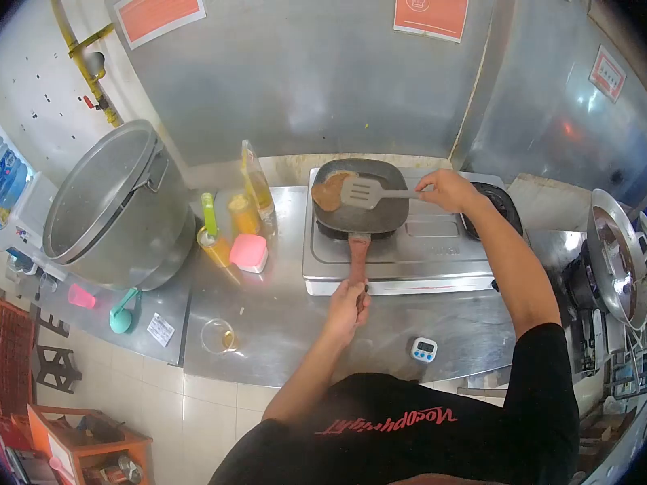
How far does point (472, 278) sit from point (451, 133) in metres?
0.54

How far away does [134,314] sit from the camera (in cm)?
65.1

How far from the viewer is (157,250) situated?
606 mm

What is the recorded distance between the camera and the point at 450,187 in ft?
1.34

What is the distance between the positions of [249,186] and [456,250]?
2.000 ft

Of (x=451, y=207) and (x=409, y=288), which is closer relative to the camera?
(x=451, y=207)

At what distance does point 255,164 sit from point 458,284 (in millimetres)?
683

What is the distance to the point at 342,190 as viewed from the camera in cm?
65.9

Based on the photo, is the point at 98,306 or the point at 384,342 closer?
the point at 384,342

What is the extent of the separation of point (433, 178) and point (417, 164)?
56.0 centimetres

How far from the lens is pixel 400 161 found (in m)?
0.95

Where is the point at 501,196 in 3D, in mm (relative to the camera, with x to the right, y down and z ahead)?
(556, -146, 620)

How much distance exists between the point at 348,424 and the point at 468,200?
408 millimetres

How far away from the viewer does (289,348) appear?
2.044ft

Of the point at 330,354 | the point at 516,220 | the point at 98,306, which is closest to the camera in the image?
the point at 330,354

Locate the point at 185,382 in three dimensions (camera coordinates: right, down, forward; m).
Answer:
(-0.866, 0.880, 1.208)

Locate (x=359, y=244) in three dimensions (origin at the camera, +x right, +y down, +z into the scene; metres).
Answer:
(0.082, 0.004, 0.555)

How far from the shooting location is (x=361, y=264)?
0.54 m

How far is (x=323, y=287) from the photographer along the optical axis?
2.128 feet

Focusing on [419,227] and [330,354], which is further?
[419,227]

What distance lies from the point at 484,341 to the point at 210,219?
859mm

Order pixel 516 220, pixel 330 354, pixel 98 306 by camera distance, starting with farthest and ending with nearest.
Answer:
pixel 98 306, pixel 516 220, pixel 330 354

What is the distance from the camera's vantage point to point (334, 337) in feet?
1.38
